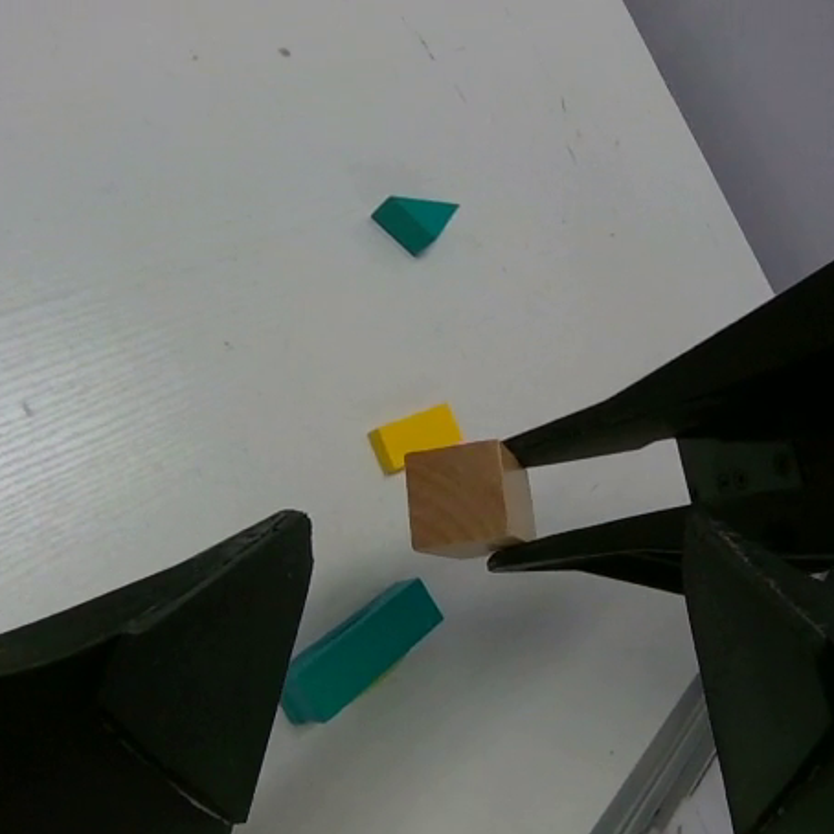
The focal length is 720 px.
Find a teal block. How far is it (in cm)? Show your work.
Location: (371, 642)
Opposite edges: (285, 711), (427, 592)
Span in the image = sqrt((427 - 285)^2 + (711 - 592)^2) = 185 px
Real span: about 8.2 cm
Depth = focal length * real span / span in the image = 720 * 8.2 / 185 = 31.9 cm
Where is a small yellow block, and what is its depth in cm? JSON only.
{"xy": [432, 430], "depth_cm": 40.4}
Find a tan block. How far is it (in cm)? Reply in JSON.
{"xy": [469, 496], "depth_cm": 18.2}
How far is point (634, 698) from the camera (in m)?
0.47
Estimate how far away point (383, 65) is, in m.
0.46
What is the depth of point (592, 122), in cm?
58.6
